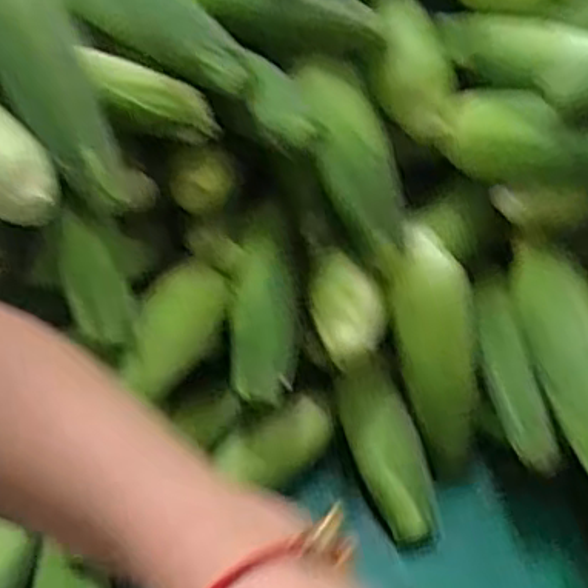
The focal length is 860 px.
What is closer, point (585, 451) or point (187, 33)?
point (585, 451)

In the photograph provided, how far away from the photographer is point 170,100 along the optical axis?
687mm

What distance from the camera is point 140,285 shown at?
2.448ft

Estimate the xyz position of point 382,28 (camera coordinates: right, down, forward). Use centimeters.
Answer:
(7.1, -21.2, 69.6)

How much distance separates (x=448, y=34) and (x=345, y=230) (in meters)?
0.183

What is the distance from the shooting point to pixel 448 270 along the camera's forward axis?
0.684 metres

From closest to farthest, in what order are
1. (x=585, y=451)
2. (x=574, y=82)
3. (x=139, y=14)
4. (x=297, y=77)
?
1. (x=585, y=451)
2. (x=574, y=82)
3. (x=297, y=77)
4. (x=139, y=14)

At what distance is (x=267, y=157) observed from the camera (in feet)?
2.321

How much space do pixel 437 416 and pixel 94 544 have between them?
535 millimetres

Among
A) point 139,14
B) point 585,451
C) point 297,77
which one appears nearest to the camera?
point 585,451

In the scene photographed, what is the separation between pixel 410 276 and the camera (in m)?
0.678

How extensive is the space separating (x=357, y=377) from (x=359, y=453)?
0.271ft

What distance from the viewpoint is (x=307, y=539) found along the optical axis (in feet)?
0.842

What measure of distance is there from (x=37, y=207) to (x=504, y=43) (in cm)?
39.0

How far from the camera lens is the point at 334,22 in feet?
2.328

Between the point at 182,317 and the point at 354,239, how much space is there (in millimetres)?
166

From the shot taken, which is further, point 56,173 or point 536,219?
point 536,219

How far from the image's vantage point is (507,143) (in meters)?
0.704

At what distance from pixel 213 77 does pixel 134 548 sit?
50.9 centimetres

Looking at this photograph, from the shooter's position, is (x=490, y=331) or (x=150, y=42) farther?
(x=150, y=42)

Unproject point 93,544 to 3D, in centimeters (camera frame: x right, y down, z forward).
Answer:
(-6.6, 8.2, 27.7)

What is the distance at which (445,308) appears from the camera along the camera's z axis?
0.696 metres

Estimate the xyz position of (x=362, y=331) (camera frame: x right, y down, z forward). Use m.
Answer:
(0.056, 0.031, 0.702)
